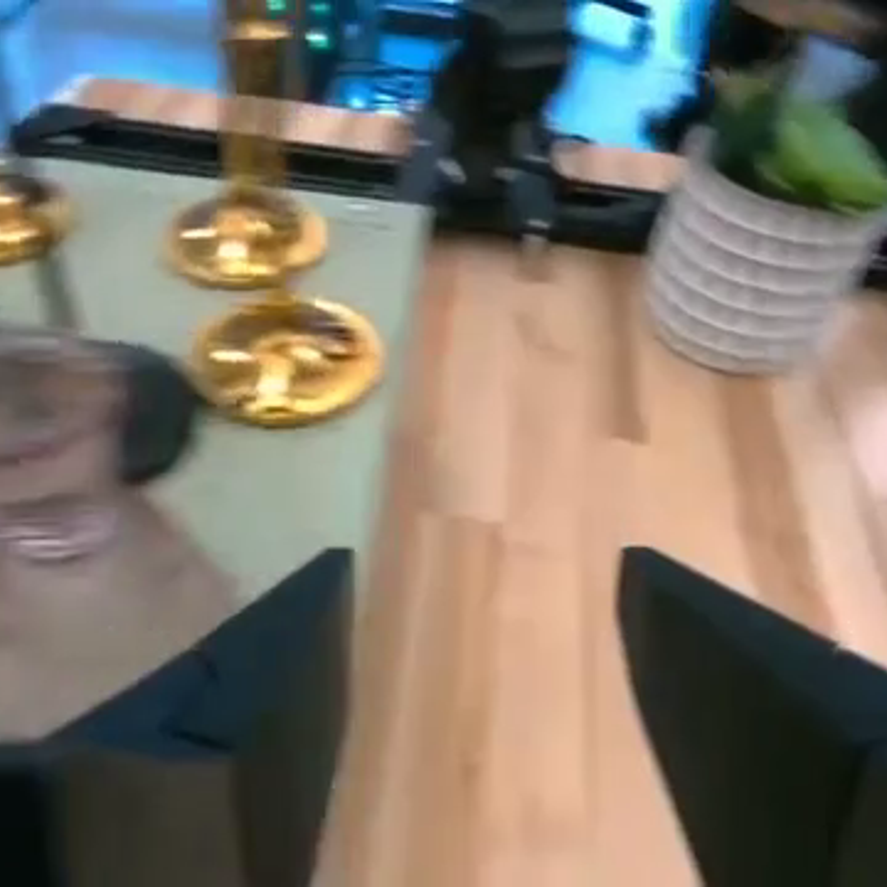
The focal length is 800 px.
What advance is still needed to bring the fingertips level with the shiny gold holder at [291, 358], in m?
Only counting the approach direction, the shiny gold holder at [291, 358] is forward of the fingertip plane by 0.178 meters.

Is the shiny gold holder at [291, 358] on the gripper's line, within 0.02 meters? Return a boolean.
false

